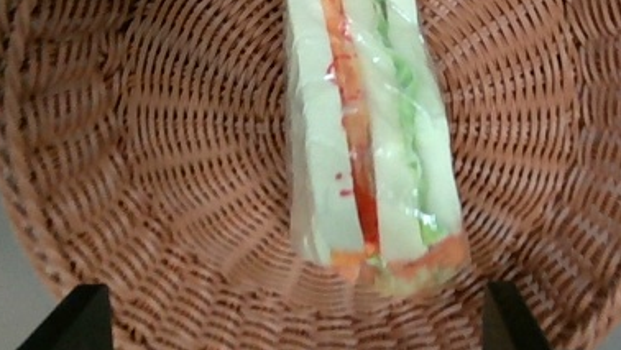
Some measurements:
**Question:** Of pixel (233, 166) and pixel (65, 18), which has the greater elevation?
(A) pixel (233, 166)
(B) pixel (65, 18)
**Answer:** (B)

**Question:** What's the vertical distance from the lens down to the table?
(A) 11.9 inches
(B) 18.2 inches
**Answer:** (A)

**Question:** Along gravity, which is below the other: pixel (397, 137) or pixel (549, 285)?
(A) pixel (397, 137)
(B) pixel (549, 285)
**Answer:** (B)

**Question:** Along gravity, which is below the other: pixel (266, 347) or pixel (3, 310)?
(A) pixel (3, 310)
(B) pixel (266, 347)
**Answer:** (A)

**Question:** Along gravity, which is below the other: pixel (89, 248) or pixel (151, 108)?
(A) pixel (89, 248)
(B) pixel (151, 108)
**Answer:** (B)

